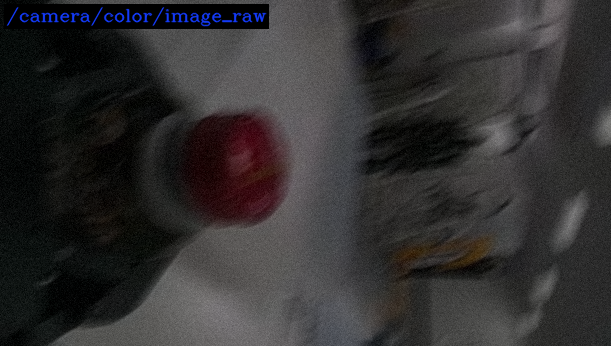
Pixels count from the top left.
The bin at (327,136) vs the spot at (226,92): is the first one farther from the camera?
yes
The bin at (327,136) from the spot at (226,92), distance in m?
0.23 m
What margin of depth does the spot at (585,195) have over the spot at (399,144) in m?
0.94 m
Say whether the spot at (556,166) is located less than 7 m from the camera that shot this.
yes
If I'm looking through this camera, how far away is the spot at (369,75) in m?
4.73 m
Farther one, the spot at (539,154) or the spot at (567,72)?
the spot at (539,154)
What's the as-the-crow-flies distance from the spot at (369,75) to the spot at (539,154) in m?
3.18 m
